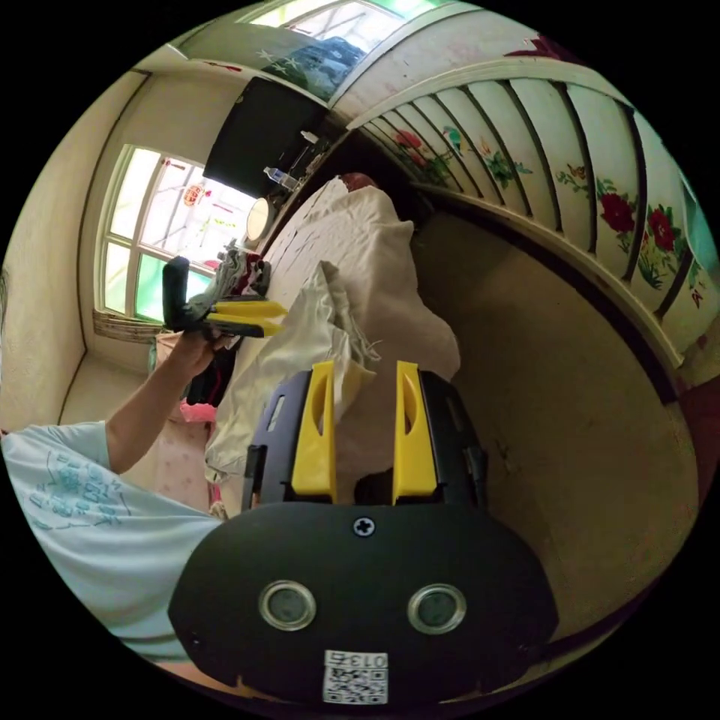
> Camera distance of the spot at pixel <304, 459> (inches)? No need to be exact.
3 in
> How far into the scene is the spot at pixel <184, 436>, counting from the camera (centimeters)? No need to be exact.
197 cm
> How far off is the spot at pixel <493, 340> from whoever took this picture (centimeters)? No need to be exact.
87 cm
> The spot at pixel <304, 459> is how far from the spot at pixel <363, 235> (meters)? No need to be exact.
0.33 m
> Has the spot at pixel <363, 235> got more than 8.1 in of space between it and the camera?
yes
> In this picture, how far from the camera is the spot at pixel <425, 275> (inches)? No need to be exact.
50 in
